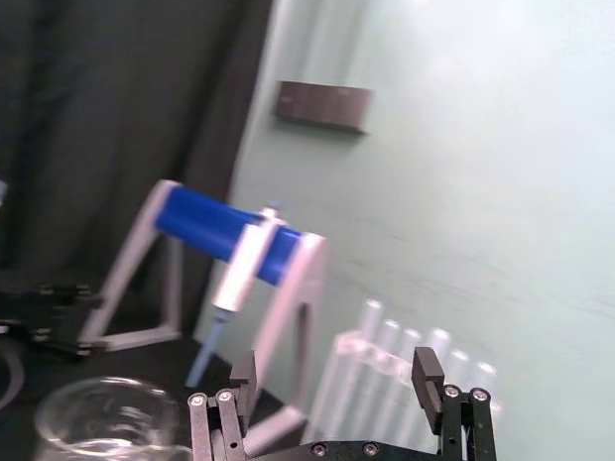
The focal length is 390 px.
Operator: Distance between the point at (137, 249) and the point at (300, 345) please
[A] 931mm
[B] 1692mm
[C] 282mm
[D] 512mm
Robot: [C] 282mm
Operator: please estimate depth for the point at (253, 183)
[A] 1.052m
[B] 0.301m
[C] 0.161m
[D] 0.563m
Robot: [A] 1.052m
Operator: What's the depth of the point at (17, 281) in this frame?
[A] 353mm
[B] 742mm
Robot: [B] 742mm
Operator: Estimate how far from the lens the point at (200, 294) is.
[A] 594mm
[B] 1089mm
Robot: [B] 1089mm
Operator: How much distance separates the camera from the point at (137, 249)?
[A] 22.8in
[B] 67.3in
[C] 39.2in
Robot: [A] 22.8in
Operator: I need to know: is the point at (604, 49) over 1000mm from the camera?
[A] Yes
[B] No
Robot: [B] No
